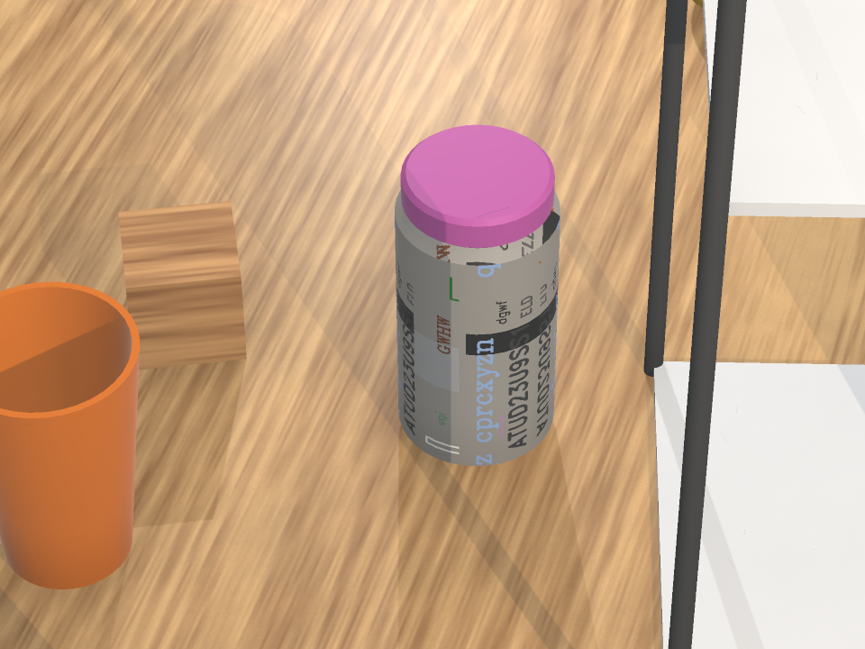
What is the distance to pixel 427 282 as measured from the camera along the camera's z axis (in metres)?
1.159

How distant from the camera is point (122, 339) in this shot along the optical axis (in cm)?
114.6

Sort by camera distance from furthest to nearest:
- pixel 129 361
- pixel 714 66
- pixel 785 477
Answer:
pixel 785 477, pixel 129 361, pixel 714 66

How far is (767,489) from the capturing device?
121.3cm

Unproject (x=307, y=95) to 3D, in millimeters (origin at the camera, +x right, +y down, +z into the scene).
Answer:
(-60, -109, 1407)

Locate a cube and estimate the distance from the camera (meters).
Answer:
[184, 284], 1.242 meters

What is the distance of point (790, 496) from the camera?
121.0 cm

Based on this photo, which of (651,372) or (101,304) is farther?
(651,372)

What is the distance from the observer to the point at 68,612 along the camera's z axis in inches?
46.23

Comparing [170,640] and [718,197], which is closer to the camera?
[718,197]

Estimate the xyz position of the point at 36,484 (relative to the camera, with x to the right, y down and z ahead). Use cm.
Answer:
(-15.2, 6.1, 113.0)

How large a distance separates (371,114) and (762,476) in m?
0.293

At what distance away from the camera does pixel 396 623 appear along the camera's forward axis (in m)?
1.169

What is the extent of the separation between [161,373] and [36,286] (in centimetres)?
13.2

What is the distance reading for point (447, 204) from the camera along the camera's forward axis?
1.140m

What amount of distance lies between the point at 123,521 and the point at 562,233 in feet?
0.890

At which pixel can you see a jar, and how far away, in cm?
(477, 295), 115.5 cm

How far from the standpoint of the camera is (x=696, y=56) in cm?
142.7
